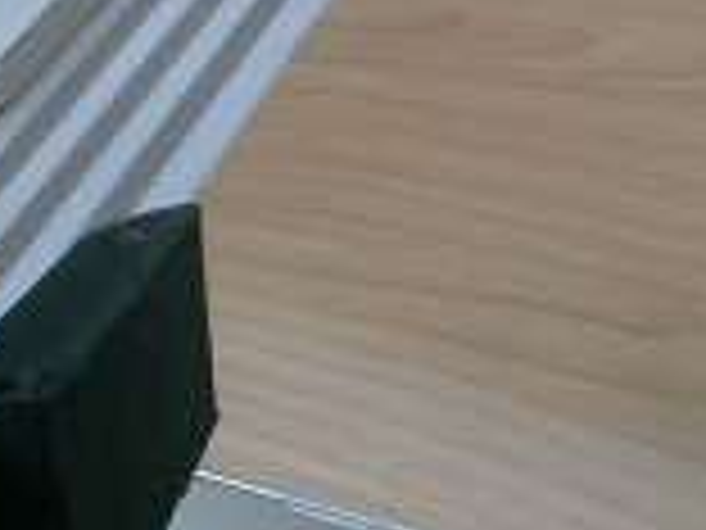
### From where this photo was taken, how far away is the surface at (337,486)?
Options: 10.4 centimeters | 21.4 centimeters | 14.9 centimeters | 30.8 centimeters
21.4 centimeters

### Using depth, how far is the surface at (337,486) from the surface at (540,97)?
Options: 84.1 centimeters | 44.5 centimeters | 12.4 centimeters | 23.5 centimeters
12.4 centimeters

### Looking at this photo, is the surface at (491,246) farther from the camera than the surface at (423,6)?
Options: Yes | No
No

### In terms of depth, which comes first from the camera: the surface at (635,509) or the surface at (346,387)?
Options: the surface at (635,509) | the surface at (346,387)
the surface at (635,509)

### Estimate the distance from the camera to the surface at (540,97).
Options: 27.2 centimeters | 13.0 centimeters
27.2 centimeters

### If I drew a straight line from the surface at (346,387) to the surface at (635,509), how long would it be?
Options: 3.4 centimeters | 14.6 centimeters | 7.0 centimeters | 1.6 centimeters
7.0 centimeters

